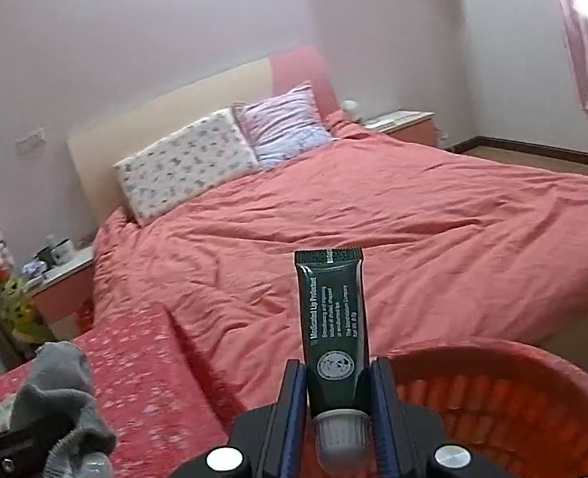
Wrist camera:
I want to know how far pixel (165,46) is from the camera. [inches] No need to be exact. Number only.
86
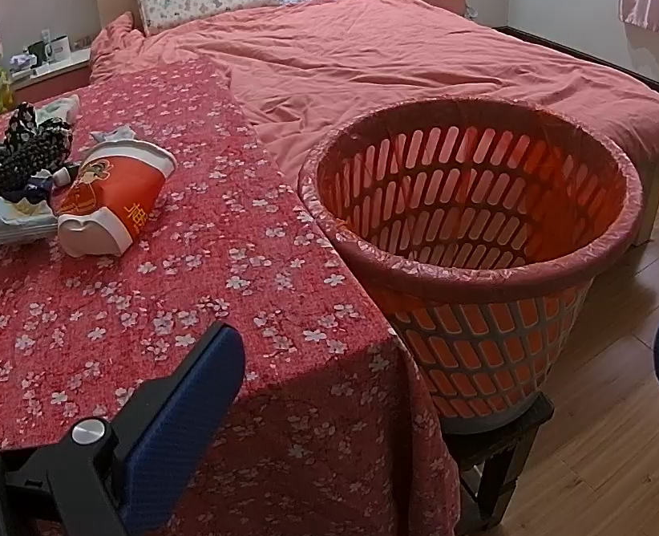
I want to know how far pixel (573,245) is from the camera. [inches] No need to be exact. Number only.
17
